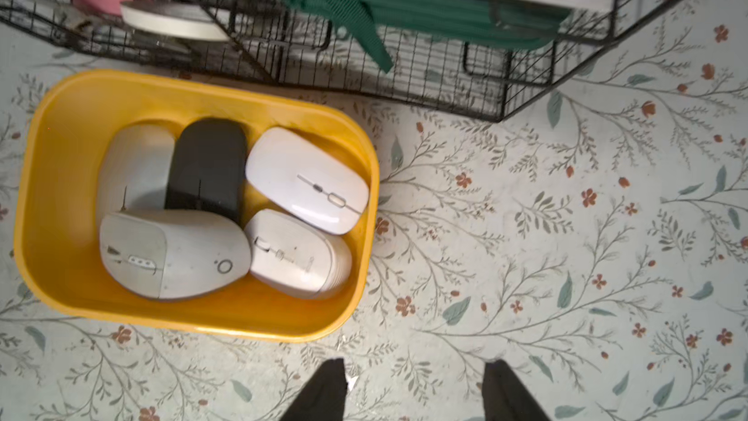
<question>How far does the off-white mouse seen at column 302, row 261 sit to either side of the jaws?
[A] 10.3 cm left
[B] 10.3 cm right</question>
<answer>[A] 10.3 cm left</answer>
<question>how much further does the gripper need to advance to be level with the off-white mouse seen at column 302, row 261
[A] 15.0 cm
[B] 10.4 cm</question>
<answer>[A] 15.0 cm</answer>
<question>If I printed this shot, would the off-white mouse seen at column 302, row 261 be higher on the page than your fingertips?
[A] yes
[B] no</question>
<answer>[A] yes</answer>
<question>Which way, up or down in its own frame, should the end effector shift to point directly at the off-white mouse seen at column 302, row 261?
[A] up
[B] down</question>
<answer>[B] down</answer>
